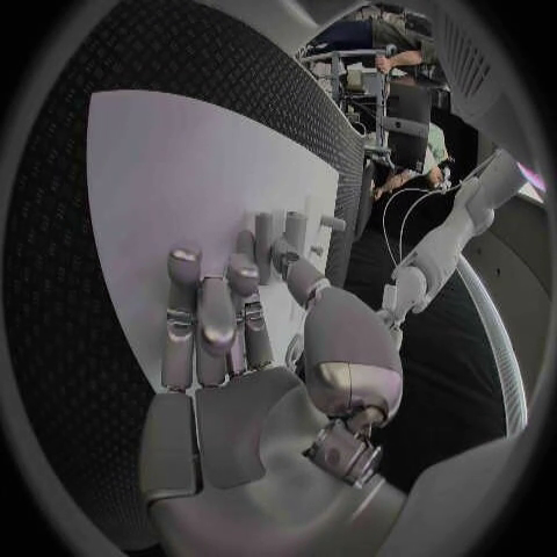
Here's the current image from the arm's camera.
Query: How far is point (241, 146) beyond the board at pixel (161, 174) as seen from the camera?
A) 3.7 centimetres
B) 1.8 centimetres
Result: A)
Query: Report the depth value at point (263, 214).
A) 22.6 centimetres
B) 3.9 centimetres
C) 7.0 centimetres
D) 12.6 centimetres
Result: D)
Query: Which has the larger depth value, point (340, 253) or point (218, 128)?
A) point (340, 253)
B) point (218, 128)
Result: A)
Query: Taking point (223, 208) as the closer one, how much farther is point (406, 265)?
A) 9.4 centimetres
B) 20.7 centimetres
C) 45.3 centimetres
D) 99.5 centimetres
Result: B)
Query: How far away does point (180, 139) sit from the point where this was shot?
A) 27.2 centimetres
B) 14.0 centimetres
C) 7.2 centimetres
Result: C)
